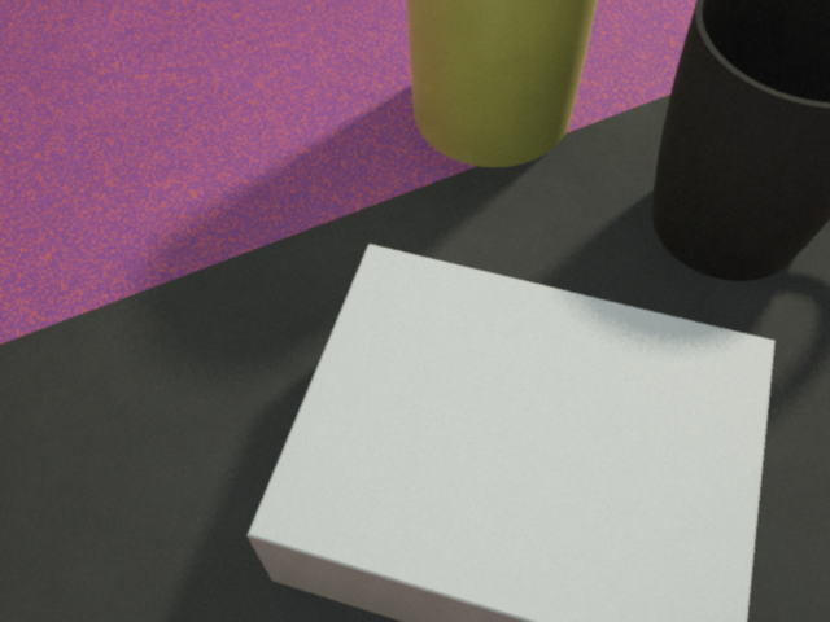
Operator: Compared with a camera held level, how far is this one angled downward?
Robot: Approximately 57 deg.
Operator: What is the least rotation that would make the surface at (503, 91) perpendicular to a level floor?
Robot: Approximately 1 deg.
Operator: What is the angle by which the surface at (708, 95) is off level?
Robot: Approximately 89 deg.
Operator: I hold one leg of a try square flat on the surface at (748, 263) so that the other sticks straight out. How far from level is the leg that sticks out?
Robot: Approximately 8 deg.
